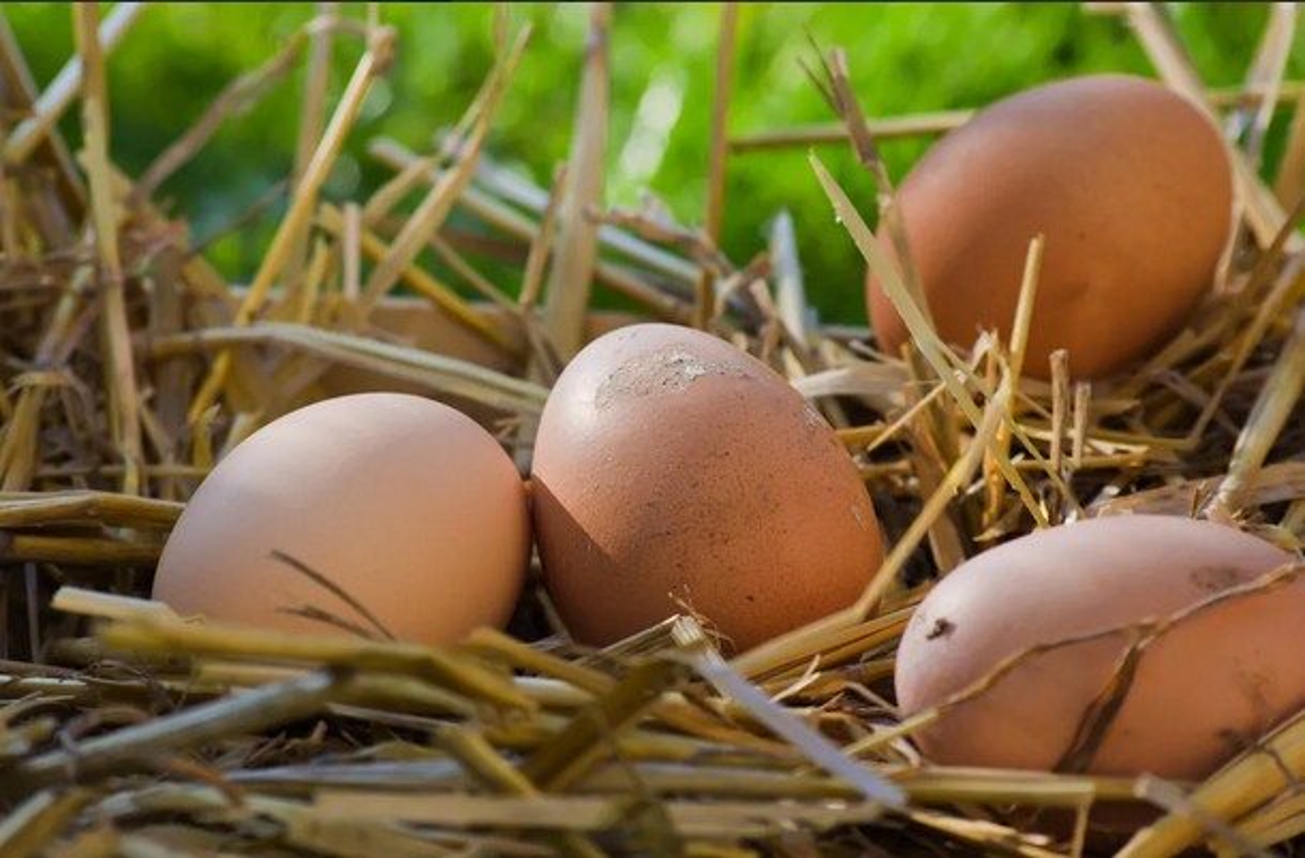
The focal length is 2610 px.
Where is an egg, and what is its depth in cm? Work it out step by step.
Position in the image: (1089, 640)
Edges: (897, 670), (1303, 627)
Span in the image = sqrt((1303 - 897)**2 + (670 - 627)**2) = 408 px
Physical span ~ 5.6 cm
Depth = focal length * physical span / span in the image = 2610 * 5.6 / 408 = 35.8 cm
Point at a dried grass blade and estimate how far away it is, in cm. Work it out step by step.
Position in the image: (319, 653)
Edges: (105, 627), (533, 705)
Span in the image = sqrt((533 - 105)**2 + (705 - 627)**2) = 435 px
Physical span ~ 5.4 cm
Depth = focal length * physical span / span in the image = 2610 * 5.4 / 435 = 32.4 cm
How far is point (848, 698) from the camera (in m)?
0.399
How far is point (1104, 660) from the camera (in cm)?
35.1
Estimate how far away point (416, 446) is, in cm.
41.2
